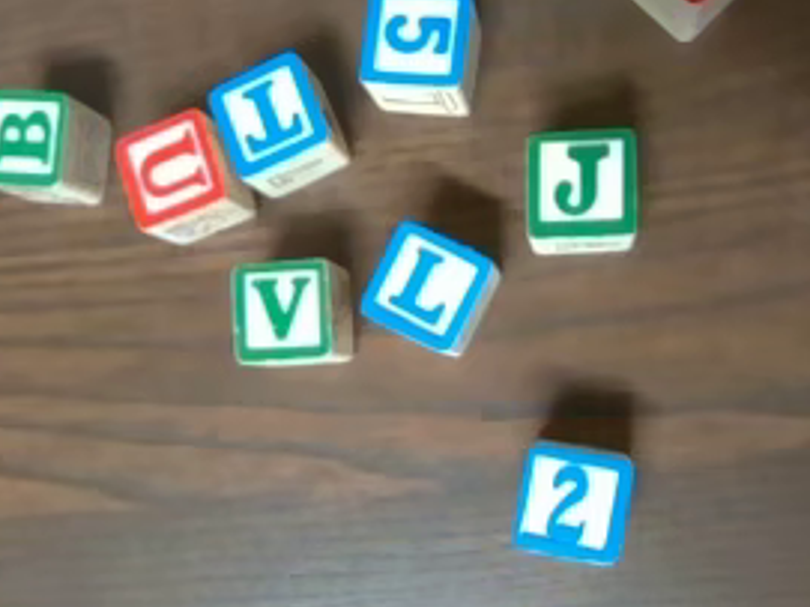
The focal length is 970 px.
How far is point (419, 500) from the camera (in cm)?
31.2
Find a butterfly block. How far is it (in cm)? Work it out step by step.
Position in the image: (575, 485)
Endpoints: (518, 494), (630, 514)
Size in pixels = √((630 − 518)² + (514 − 494)²) = 114 px
Real size ≈ 3.1 cm
Depth = focal length × real size / size in pixels = 970 × 3.1 / 114 = 26.4 cm
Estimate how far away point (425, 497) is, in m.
0.312
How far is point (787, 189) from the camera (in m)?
0.288
